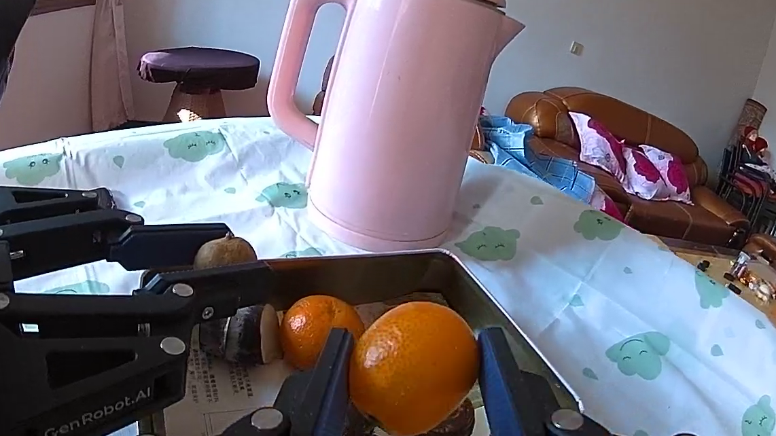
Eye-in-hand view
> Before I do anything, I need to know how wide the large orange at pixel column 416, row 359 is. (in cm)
About 3.3 centimetres
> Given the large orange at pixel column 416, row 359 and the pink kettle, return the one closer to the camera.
The large orange
